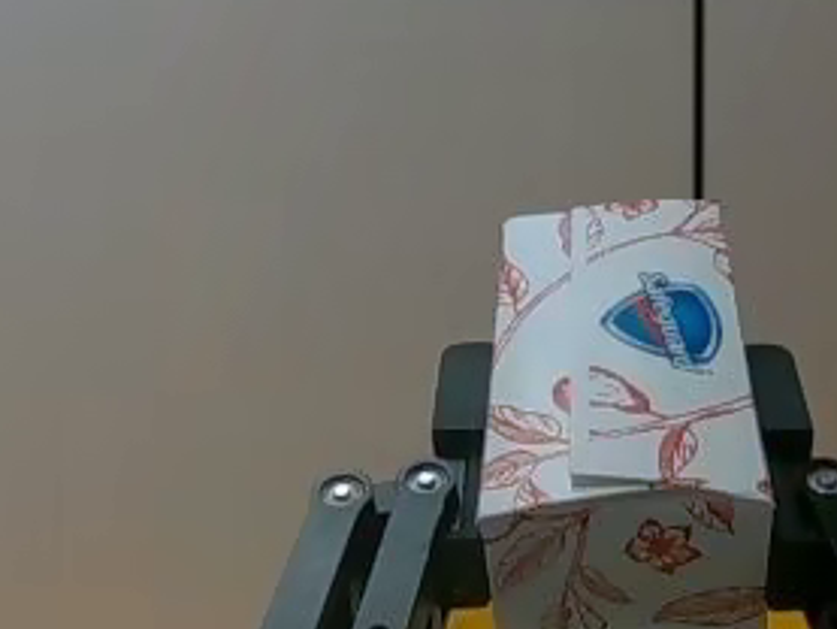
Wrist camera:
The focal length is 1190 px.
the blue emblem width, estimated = 1.4 centimeters.
